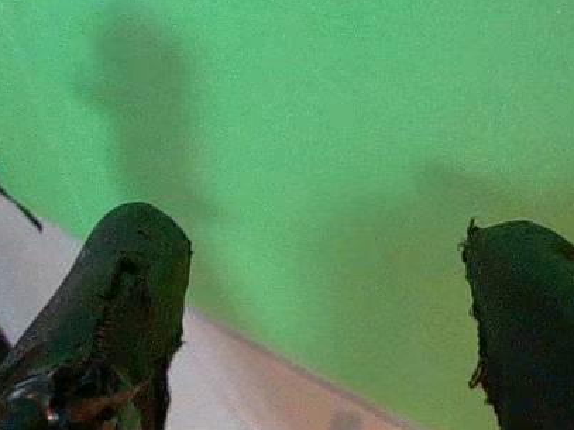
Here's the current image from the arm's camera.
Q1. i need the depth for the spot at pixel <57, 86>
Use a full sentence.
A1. The camera sees the spot at pixel <57, 86> at a depth of 321 millimetres.

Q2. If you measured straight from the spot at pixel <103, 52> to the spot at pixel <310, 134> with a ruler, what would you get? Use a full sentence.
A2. The direct distance between the spot at pixel <103, 52> and the spot at pixel <310, 134> works out to 125 millimetres.

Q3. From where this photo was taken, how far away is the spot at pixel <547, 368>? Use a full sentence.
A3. The spot at pixel <547, 368> appears at a camera distance of 72 millimetres.

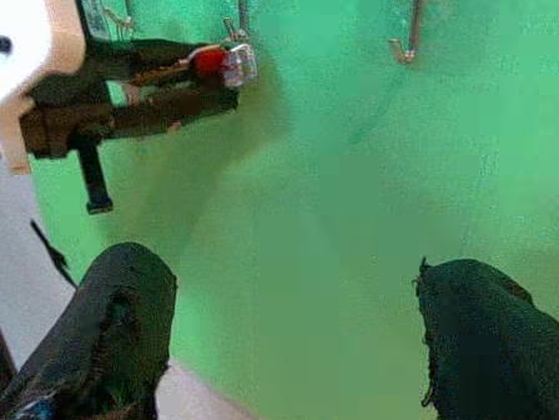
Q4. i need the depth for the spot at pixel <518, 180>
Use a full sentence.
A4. The camera sees the spot at pixel <518, 180> at a depth of 196 millimetres.

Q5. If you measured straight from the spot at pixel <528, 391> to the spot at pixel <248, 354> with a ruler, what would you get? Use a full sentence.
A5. The direct distance between the spot at pixel <528, 391> and the spot at pixel <248, 354> works out to 303 millimetres.

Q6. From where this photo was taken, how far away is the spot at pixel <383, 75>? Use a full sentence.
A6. The spot at pixel <383, 75> appears at a camera distance of 215 millimetres.

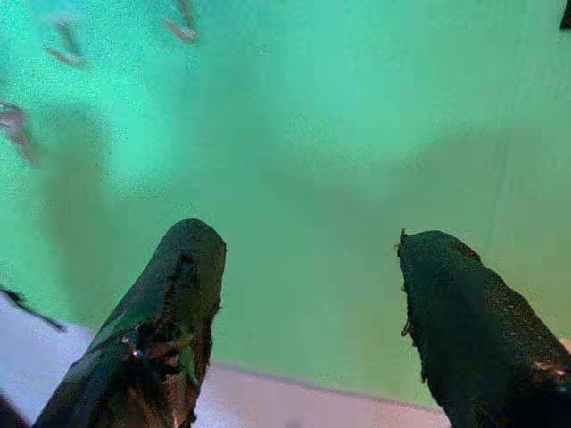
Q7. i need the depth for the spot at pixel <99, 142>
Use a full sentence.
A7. The camera sees the spot at pixel <99, 142> at a depth of 254 millimetres.

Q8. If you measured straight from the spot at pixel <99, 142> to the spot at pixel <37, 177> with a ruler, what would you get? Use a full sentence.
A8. The direct distance between the spot at pixel <99, 142> and the spot at pixel <37, 177> works out to 88 millimetres.

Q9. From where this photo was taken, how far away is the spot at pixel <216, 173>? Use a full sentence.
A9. The spot at pixel <216, 173> appears at a camera distance of 232 millimetres.

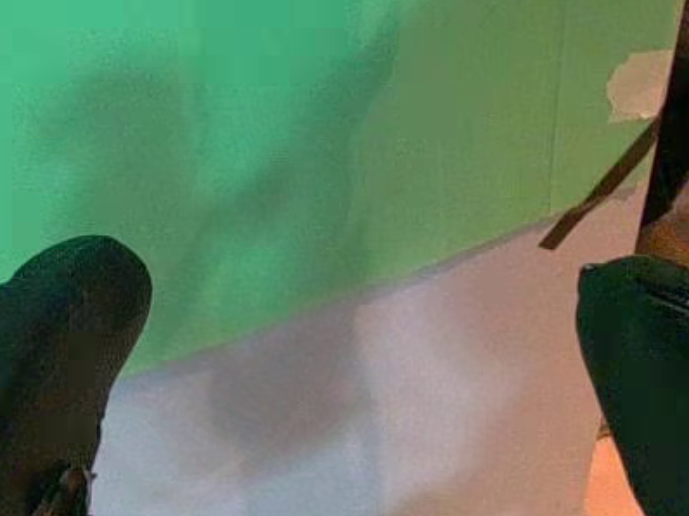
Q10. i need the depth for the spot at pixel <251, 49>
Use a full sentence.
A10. The camera sees the spot at pixel <251, 49> at a depth of 310 millimetres.

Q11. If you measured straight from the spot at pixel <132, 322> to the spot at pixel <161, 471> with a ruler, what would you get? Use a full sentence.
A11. The direct distance between the spot at pixel <132, 322> and the spot at pixel <161, 471> works out to 413 millimetres.

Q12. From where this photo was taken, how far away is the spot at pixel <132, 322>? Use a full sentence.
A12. The spot at pixel <132, 322> appears at a camera distance of 96 millimetres.

